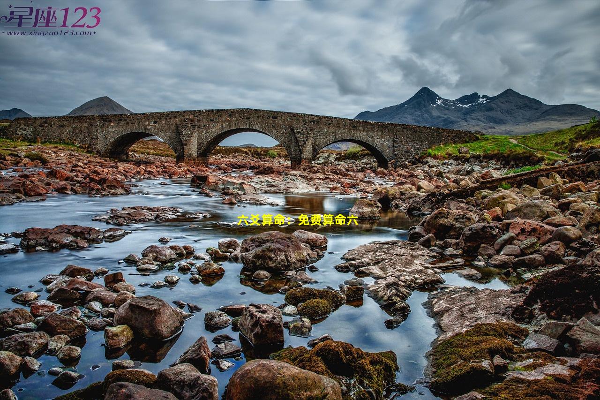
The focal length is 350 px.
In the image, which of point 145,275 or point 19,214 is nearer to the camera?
point 145,275

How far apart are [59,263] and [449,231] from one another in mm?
6646

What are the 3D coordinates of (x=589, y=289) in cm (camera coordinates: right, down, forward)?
(259, 80, 314)

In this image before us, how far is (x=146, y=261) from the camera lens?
4934 millimetres

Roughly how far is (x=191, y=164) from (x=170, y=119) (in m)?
3.95

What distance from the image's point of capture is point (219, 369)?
2.68 meters

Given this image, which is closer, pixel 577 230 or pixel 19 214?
pixel 577 230

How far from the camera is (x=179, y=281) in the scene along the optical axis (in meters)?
4.43

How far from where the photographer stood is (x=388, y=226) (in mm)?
9133

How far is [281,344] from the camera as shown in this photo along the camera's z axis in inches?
121

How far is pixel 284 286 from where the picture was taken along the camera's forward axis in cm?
442

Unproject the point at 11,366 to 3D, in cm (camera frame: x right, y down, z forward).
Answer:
(-199, 115, 242)

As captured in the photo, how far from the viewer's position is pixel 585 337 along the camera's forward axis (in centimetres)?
250

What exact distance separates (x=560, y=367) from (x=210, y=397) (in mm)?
2274

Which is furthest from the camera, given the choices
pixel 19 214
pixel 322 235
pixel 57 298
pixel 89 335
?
pixel 19 214

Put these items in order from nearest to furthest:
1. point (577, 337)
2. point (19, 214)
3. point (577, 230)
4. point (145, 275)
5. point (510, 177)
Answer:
point (577, 337)
point (145, 275)
point (577, 230)
point (19, 214)
point (510, 177)

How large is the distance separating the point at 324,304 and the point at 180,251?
275 cm

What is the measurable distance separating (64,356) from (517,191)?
1144 centimetres

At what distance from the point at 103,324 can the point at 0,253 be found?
3.34 metres

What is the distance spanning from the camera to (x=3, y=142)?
2825 centimetres

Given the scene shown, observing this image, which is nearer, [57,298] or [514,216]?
[57,298]

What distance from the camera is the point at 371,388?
2385mm

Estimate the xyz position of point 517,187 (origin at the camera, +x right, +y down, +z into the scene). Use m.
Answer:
(6.82, -0.38, 11.02)
